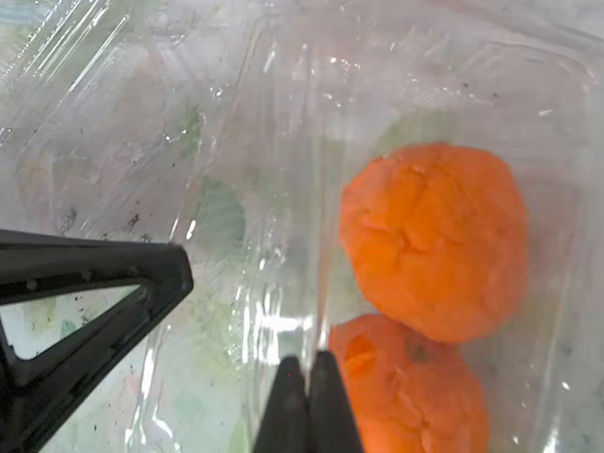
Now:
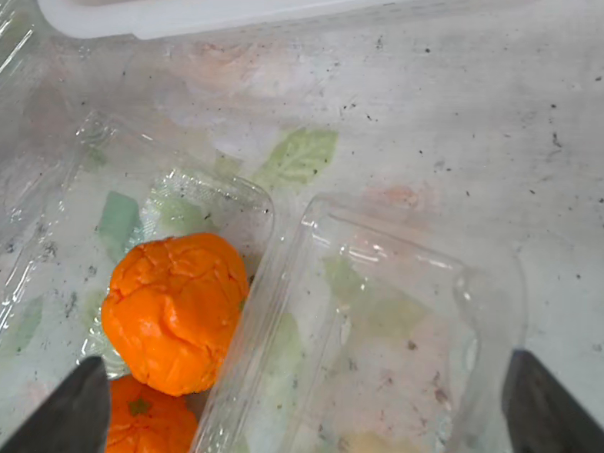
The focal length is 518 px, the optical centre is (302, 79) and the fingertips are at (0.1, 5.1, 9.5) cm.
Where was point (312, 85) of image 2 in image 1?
[428, 61]
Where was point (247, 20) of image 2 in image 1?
out of view
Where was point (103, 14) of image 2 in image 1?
out of view
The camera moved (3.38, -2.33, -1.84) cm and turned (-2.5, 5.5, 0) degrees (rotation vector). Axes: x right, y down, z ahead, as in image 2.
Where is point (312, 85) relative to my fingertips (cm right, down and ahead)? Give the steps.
Match in image 1: (428, 61)
Lens distortion: small
Without the rotation = (428, 61) rotated by (2.5, -5.5, 0) degrees = (377, 39)
Parallax in x = 377 - 312 = 65 px
Pixels from centre = 377 - 302 = 75 px
Depth = (focal length * move right - pixels from centre * move ahead) / parallax = (518 * 3.38 - 75 * (-1.84)) / 65 = (1750.84 - (-138)) / 65 = 1888.84 / 65 = 29.1 cm
Right of the camera = (x - centre x) * depth / focal length = (312 - 302) * 29.1 / 518 = 0.6 cm
Down from the camera = (y - centre y) * depth / focal length = (85 - 79) * 29.1 / 518 = 0.3 cm
Offset = (right, down, depth) - fingertips = (0.6, 0.3, 29.1) - (0.1, 5.1, 9.5) = (0.5, -4.8, 19.6) cm
Would the fingertips close on that exact spot? no
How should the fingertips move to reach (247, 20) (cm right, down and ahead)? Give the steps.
Match in image 1: out of view, so can't triangulate
Estimated depth ≈ 19.9 cm
Right of the camera ≈ -2.1 cm
Down from the camera ≈ -2.1 cm
Offset = (right, down, depth) - fingertips = (-2.1, -2.1, 19.9) - (0.1, 5.1, 9.5) = (-2.2, -7.2, 10.4) cm
Would the fingertips close on that exact spot? no
